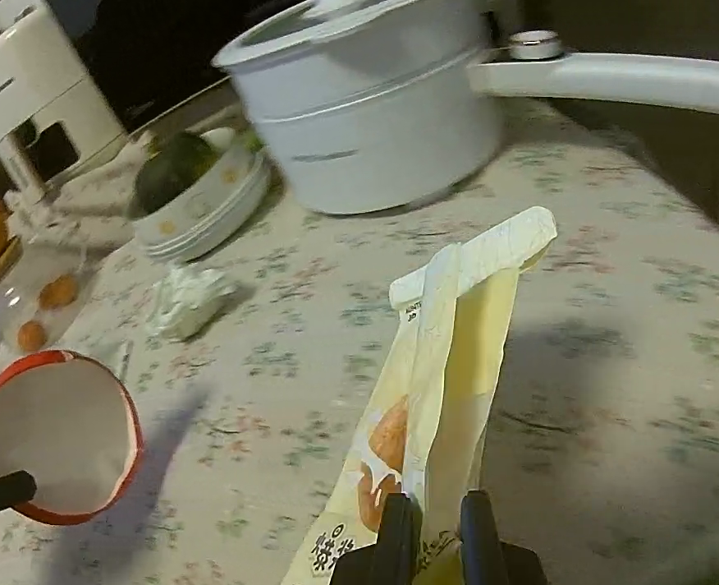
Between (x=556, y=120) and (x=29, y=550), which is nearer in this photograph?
(x=29, y=550)

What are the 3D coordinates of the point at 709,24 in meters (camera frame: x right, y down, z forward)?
(0.303, -0.270, 0.340)

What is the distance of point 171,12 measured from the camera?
0.504 meters

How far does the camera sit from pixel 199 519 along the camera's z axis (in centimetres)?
29.2

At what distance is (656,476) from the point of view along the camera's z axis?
0.200 metres

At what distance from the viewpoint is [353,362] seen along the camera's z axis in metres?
0.333

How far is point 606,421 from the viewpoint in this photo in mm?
233

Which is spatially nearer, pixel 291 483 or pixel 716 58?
pixel 291 483

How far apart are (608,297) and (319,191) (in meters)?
0.259

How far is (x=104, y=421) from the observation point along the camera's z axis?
0.300 m

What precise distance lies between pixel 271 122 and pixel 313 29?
0.097 metres

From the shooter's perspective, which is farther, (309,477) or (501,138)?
(501,138)

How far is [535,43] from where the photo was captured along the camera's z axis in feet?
1.102

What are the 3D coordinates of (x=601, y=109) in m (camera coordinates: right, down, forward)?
(0.337, -0.282, 0.648)

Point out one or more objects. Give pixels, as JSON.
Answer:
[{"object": "cream snack wrapper", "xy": [443, 393]}]

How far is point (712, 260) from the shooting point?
0.908ft

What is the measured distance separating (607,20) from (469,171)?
34.7 centimetres

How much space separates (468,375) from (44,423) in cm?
27.5
